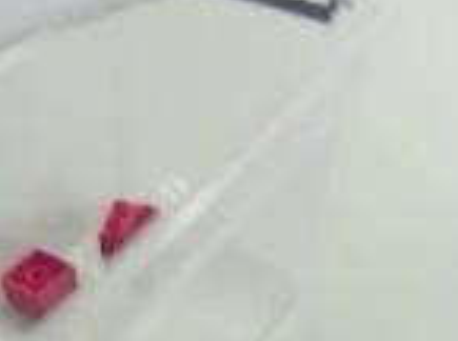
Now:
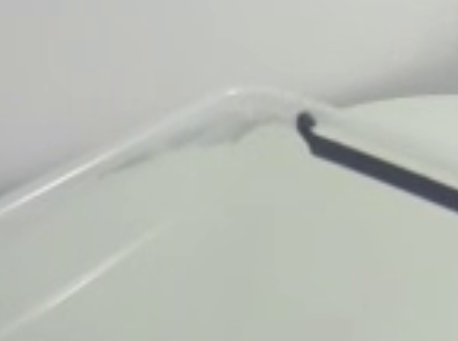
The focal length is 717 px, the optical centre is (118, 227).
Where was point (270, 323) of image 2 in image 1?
[154, 125]
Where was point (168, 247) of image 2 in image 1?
[48, 60]
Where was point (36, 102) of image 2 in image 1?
out of view
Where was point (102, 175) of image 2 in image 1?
out of view
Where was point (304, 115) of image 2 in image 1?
out of view
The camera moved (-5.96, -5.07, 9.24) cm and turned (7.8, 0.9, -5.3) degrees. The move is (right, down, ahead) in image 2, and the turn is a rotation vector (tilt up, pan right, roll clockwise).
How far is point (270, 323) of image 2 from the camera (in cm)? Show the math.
Match in image 1: (154, 125)
Lens distortion: small
Without the rotation = (154, 125) rotated by (-7.8, -0.9, 5.3) degrees = (147, 226)
Disparity in x = 147 − 270 = -123 px
Pixels from centre = 147 − 118 = 29 px
Depth = (focal length × move right − pixels from centre × move ahead) / disparity = (717 × (-5.96) − 29 × 9.24) / (-123) = (-4273.32 − 267.96) / (-123) = -4541.28 / (-123) = 36.9 cm
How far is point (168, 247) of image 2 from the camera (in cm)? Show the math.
Match in image 1: (48, 60)
Lens distortion: small
Without the rotation = (48, 60) rotated by (-7.8, -0.9, 5.3) degrees = (49, 154)
Disparity in x = 49 − 168 = -119 px
Pixels from centre = 49 − 118 = -69 px
Depth = (focal length × move right − pixels from centre × move ahead) / disparity = (717 × (-5.96) − (-69) × 9.24) / (-119) = (-4273.32 − (-637.56)) / (-119) = -3635.76 / (-119) = 30.6 cm
